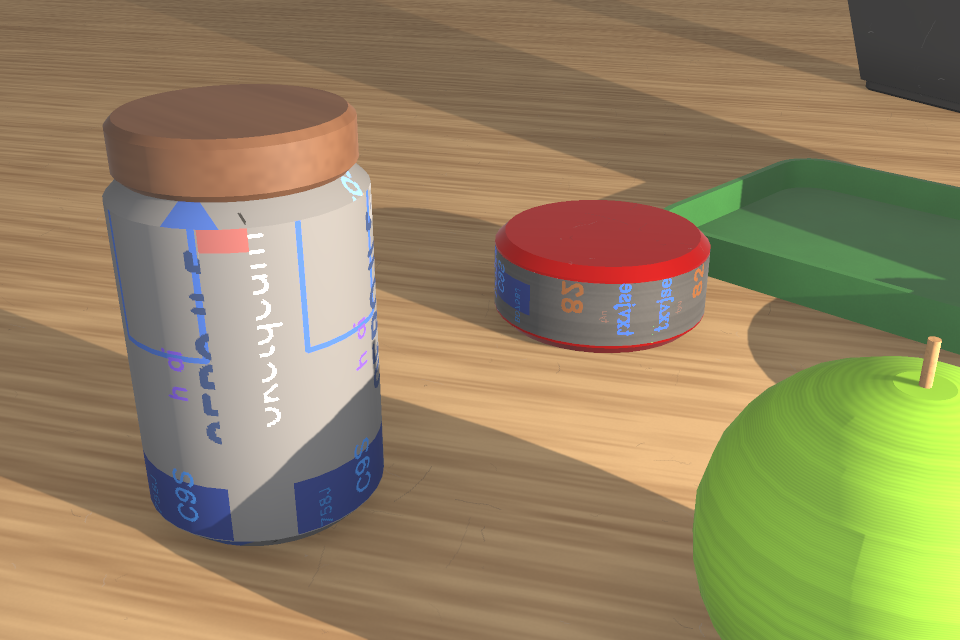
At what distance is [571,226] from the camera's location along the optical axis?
414 mm

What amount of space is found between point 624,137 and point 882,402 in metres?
0.489

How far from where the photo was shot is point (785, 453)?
0.660ft

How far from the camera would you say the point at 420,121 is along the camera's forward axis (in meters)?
0.709

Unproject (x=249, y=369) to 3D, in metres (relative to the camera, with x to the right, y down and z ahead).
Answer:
(-0.057, 0.012, 0.254)

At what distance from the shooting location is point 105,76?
0.845 m

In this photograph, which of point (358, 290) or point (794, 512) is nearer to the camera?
point (794, 512)

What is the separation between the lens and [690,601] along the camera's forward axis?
10.33 inches

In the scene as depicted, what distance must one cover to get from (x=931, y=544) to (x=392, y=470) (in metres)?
0.172

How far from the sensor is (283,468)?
10.54 inches

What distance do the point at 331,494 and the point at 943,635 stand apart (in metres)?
0.156

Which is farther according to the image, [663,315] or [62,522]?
[663,315]

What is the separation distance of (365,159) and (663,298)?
0.294 meters

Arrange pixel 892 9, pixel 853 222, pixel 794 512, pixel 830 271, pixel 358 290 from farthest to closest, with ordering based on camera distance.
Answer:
pixel 892 9
pixel 853 222
pixel 830 271
pixel 358 290
pixel 794 512

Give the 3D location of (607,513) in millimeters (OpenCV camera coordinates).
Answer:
(37, 56, 297)

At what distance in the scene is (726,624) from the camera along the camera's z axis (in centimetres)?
21.1

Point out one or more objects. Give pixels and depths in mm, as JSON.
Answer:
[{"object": "jar", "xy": [248, 306], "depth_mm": 247}]

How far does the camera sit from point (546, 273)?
14.93 inches
